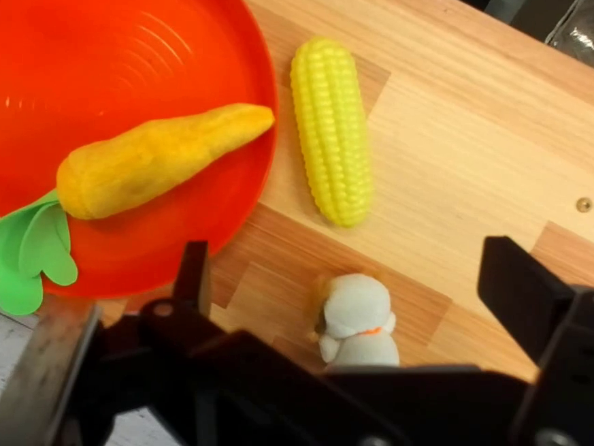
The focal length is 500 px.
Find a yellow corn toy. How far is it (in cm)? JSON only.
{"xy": [331, 113], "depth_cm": 23.4}
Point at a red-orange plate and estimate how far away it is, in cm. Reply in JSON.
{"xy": [73, 46], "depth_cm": 25.6}
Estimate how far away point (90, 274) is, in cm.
26.5
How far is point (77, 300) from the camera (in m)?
0.255
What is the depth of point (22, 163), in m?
0.263
